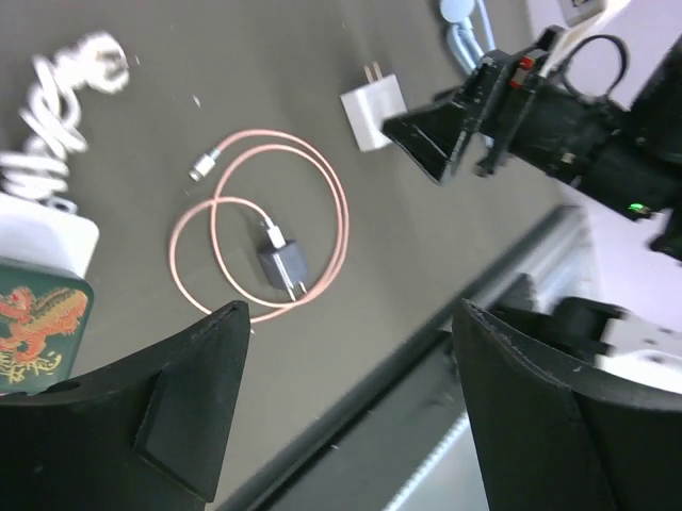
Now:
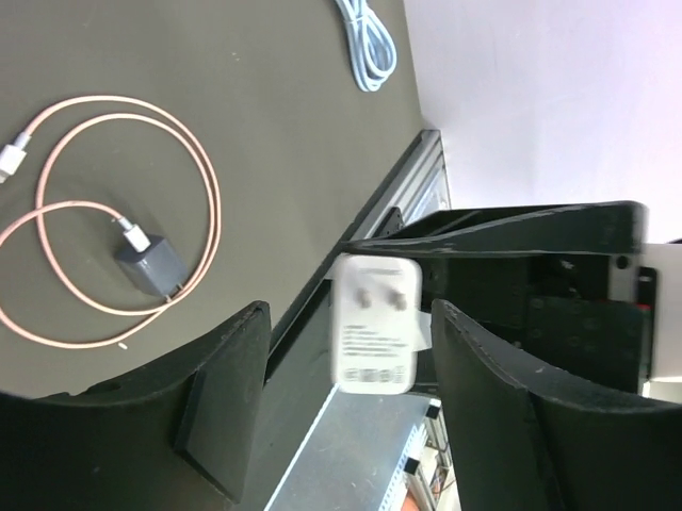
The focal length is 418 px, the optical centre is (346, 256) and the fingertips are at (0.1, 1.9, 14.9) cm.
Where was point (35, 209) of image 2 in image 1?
[213, 199]
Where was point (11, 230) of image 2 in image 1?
[194, 211]
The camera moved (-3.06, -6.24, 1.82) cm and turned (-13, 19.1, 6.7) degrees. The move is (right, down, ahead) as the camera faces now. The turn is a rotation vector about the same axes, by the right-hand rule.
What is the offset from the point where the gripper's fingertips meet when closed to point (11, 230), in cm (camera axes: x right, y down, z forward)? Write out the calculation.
In image 1: (194, 211)
Lens distortion: small
With the camera's turn undone = (194, 211) rotated by (13, -19.1, -6.7) degrees = (-21, 122)
Shift in y = 122 - 230 = -108 px
Pixels from centre = 122 - 256 = -134 px
Depth = (focal length * move down - pixels from centre * move ahead) / shift = (418 * (-6.24) - (-134) * 1.82) / (-108) = (-2608.32 - (-243.88)) / (-108) = -2364.44 / (-108) = 21.9 cm
Right of the camera ≈ -17.8 cm
Down from the camera ≈ -1.4 cm
From the fingertips = (right, down, depth) - fingertips = (-17.8, -1.4, 21.9) - (0.1, 1.9, 14.9) = (-17.9, -3.3, 7.0) cm
Is that point where the fingertips would close? no
